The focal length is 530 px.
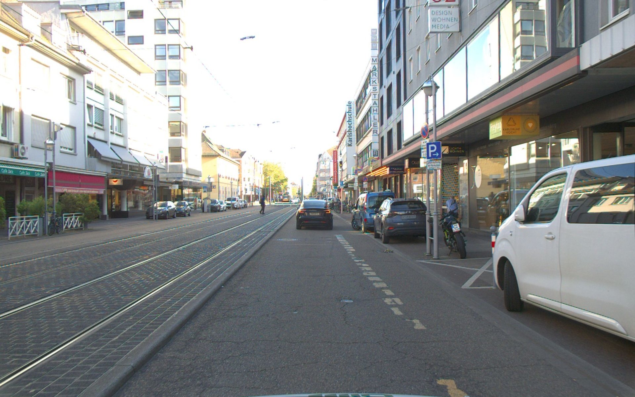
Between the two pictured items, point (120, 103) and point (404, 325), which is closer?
point (404, 325)

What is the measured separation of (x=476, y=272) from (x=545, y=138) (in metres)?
5.84

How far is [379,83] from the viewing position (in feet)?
165

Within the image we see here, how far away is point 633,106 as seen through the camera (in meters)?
10.9

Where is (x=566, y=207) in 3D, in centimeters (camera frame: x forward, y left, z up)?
(595, -271, -13)

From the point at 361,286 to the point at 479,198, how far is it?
547 inches

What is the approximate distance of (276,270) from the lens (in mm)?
11794

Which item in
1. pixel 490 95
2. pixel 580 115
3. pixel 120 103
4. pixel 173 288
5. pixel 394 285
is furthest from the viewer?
pixel 120 103

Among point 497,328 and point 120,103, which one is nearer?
point 497,328

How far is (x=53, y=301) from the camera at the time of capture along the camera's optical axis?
788cm

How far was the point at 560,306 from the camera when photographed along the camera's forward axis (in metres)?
6.01

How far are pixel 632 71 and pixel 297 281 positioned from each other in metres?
7.11

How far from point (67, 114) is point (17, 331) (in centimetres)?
3368

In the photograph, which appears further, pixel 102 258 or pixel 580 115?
pixel 102 258

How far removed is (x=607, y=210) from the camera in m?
5.18

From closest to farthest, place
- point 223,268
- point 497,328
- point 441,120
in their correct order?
1. point 497,328
2. point 223,268
3. point 441,120

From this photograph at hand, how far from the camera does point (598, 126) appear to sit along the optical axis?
1266 cm

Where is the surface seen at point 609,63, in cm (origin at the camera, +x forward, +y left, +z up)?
(924, -496, 217)

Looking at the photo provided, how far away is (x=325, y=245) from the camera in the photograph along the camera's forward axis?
17926 mm

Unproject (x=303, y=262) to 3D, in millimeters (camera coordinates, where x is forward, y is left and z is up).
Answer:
(13099, 473, -1576)

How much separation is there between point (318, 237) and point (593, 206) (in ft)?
55.9

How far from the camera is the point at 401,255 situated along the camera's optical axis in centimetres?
1493

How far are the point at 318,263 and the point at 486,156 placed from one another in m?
11.4
